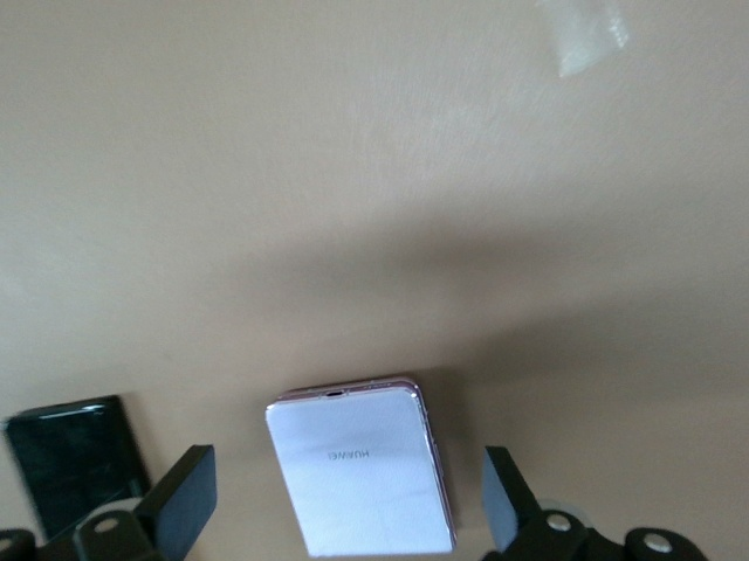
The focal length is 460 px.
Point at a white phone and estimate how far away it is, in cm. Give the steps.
Location: (355, 444)
Endpoints: (288, 488), (437, 458)
Span in pixels = sqrt((437 - 288)**2 + (488 - 458)**2) = 152 px
Physical span ~ 7.4 cm
Distance from the camera = focal length * physical span / span in pixels = 460 * 7.4 / 152 = 22.4 cm
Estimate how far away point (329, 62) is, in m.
0.185
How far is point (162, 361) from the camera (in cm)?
23.3
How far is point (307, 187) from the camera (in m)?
0.199
